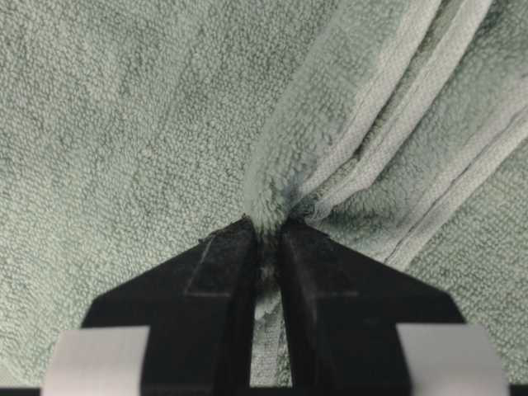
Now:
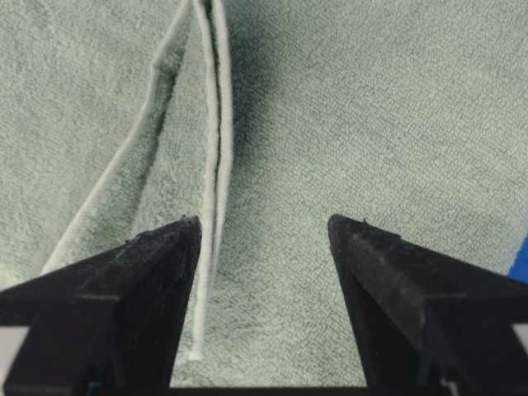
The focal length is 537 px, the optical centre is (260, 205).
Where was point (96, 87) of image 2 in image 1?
[89, 83]
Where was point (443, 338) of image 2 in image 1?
on the gripper
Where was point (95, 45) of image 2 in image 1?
[83, 17]
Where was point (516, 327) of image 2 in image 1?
on the gripper
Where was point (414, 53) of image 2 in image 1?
out of view
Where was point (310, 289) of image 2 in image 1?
hidden
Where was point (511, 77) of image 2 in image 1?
out of view
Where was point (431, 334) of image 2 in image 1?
on the gripper
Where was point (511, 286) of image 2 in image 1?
on the gripper
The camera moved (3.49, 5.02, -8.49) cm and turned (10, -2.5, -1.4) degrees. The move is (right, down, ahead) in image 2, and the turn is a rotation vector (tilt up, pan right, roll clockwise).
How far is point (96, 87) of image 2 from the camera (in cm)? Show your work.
Same point in image 1: (89, 83)
Lens distortion: small
Without the rotation = (89, 83) rotated by (-10, 2.5, 1.4) degrees = (120, 176)
Shift in y = 176 - 87 = 89 px
Pixels from centre = 176 - 205 = -29 px
Depth = (focal length * move down - pixels from centre * move ahead) / shift = (537 * 5.02 - (-29) * (-8.49)) / 89 = (2695.74 - 246.21) / 89 = 2449.53 / 89 = 27.5 cm
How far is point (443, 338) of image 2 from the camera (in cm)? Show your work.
Same point in image 1: it moves with the camera, so can't triangulate
Estimated depth: about 8.5 cm
